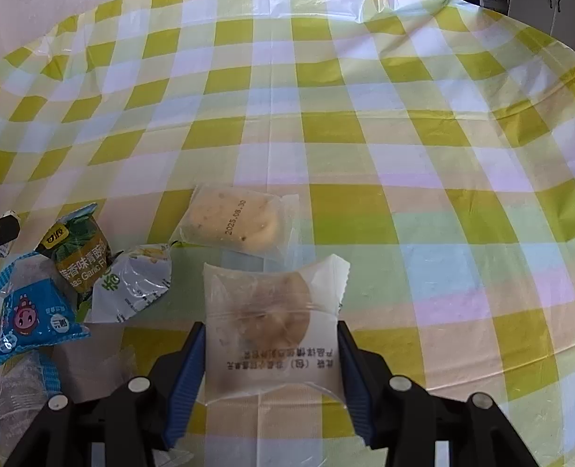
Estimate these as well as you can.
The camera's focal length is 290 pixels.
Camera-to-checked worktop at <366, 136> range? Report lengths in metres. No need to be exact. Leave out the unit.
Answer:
0.25
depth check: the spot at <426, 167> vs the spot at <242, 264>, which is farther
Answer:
spot at <426, 167>
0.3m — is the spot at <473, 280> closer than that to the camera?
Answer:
Yes.
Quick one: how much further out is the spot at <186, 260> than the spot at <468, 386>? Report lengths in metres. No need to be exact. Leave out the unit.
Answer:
0.05
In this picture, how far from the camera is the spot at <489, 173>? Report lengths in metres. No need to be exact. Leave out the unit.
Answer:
0.22
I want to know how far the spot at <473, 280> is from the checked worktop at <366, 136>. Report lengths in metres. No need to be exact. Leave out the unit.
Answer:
0.16
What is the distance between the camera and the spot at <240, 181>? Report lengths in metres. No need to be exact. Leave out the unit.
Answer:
0.22
